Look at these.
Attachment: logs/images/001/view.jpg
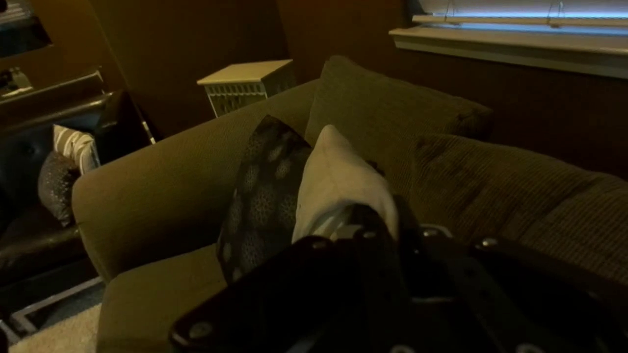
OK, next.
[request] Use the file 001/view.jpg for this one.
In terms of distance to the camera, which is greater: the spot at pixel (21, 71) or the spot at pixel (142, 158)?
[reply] spot at pixel (21, 71)
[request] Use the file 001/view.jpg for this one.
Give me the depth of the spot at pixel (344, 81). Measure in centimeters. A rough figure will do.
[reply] 95
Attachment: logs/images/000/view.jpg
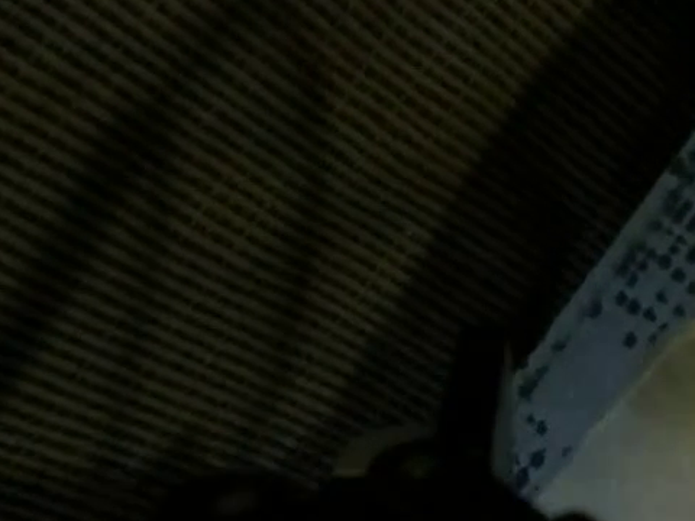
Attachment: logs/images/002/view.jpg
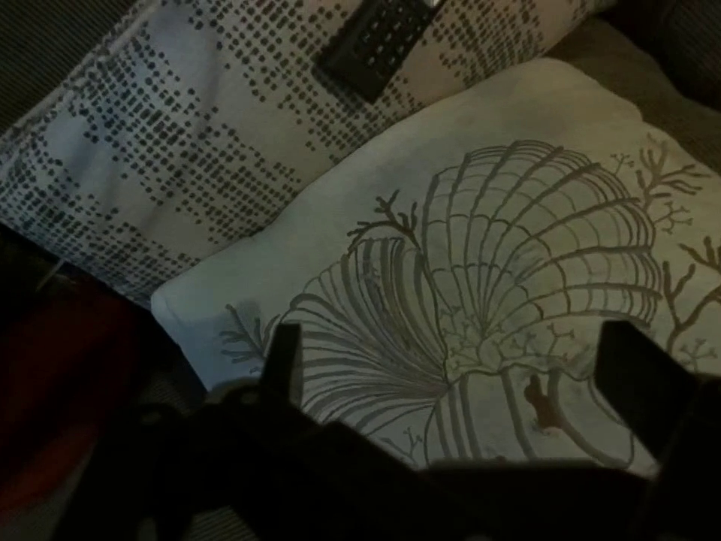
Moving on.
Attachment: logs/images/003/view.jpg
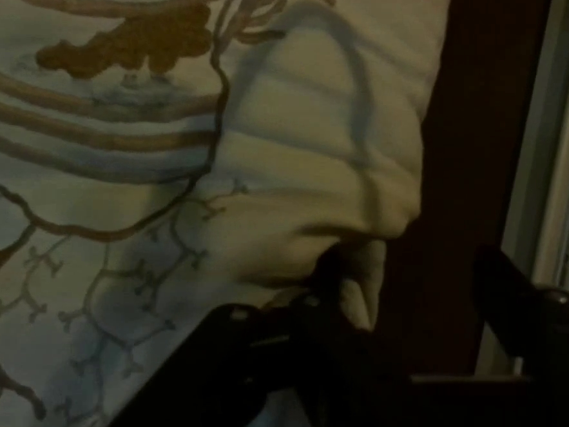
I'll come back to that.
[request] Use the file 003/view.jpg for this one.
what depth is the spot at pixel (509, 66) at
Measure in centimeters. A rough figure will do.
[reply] 54
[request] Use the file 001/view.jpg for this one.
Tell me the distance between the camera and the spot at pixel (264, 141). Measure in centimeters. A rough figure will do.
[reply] 101
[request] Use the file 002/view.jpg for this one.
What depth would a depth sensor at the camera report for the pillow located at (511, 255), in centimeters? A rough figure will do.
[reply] 37
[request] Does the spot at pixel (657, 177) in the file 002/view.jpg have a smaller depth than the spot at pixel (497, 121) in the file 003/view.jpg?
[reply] Yes.
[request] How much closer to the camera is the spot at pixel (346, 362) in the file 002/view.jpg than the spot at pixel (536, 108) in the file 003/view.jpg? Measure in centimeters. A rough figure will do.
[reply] 14
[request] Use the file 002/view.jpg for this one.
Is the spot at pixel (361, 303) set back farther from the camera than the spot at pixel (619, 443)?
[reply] Yes.
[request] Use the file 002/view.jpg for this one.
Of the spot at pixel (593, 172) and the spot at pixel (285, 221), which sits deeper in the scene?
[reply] spot at pixel (285, 221)
